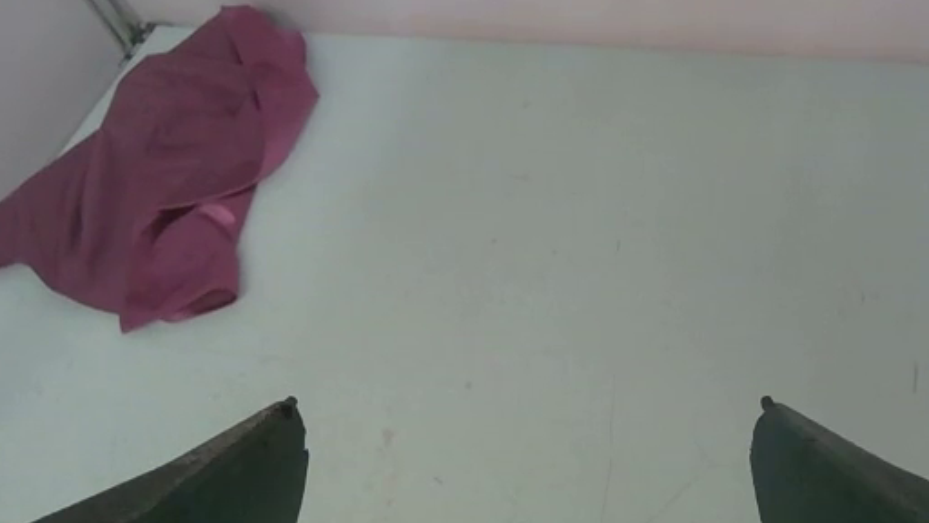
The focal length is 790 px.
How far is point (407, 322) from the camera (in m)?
0.636
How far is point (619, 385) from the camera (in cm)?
57.1
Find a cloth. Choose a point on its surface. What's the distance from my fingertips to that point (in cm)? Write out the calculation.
Where the fingertips would meet: at (526, 420), depth ≈ 14.9 cm
Cloth: at (124, 220), depth ≈ 74.4 cm
Ahead = object depth - fingertip depth = 74.4 - 14.9 = 59.5 cm
Right of the fingertips ≈ -39.1 cm
Down from the fingertips ≈ -12.2 cm
Total distance = √(ahead² + right² + down²) = √(59.5² + (-39.1)² + (-12.2)²) = 72.2 cm
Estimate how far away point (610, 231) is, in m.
0.646
